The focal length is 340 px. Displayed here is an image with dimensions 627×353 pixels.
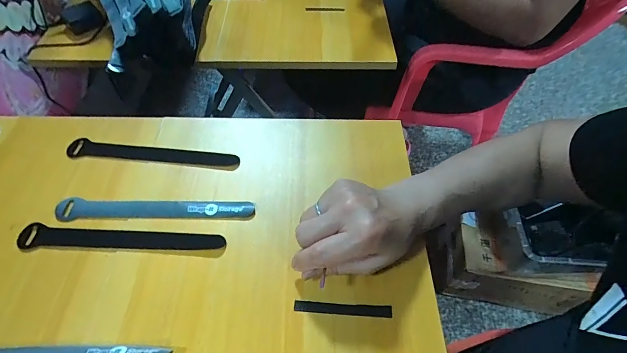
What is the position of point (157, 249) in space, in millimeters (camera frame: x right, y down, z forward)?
(-146, 69, 323)

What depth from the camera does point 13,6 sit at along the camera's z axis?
1.803ft

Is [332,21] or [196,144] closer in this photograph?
[196,144]

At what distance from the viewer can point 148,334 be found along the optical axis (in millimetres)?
286

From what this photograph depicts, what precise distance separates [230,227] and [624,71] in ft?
6.359

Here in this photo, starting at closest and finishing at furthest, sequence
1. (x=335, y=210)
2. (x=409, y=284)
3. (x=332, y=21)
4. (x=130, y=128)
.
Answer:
1. (x=335, y=210)
2. (x=409, y=284)
3. (x=130, y=128)
4. (x=332, y=21)

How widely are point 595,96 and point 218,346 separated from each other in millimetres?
1734

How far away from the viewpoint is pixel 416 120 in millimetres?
782

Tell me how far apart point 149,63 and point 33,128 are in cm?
18.4

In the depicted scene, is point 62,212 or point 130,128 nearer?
point 62,212

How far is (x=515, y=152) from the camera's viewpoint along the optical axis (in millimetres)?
374

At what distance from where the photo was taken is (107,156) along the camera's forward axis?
39.3 cm

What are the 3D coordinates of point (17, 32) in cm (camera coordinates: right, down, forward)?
(-47.9, -23.3, 55.8)

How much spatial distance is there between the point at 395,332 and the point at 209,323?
0.156 meters

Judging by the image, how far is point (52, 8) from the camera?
2.057 ft

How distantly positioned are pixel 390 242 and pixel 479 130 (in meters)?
0.658

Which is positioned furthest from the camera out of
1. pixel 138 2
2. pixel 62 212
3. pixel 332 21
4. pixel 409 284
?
pixel 332 21

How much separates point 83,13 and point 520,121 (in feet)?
4.520

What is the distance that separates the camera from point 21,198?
0.353 metres

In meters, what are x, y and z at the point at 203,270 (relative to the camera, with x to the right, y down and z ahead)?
(-0.101, 0.086, 0.316)

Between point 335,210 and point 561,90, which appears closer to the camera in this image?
point 335,210

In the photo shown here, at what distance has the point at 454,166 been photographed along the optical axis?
367 mm

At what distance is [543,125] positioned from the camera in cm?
38.6
